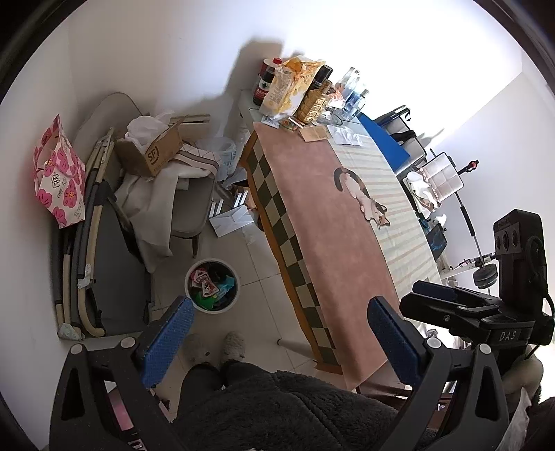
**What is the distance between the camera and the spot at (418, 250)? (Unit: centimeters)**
Depth: 82.0 cm.

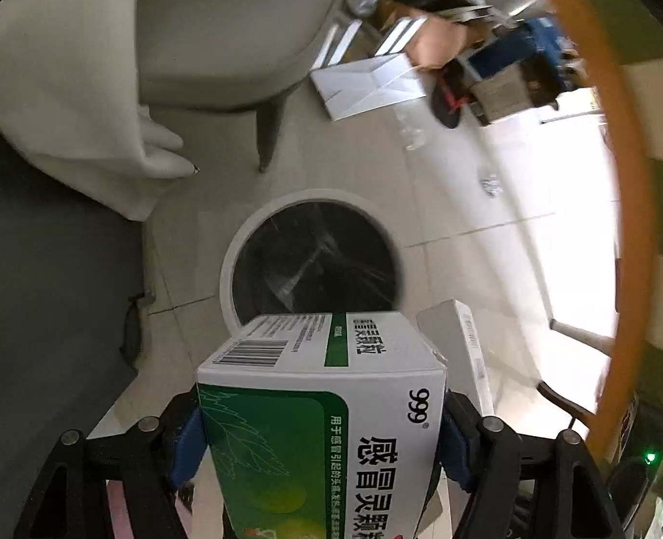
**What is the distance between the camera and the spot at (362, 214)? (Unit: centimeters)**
Depth: 38.3 cm.

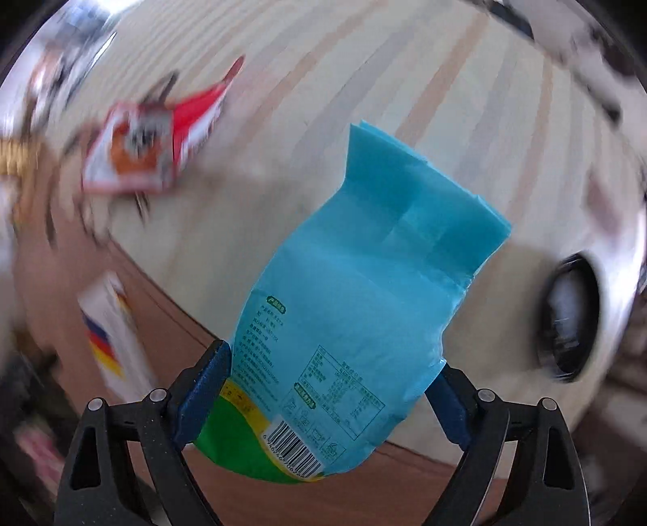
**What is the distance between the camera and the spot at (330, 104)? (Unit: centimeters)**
Depth: 15.1 cm.

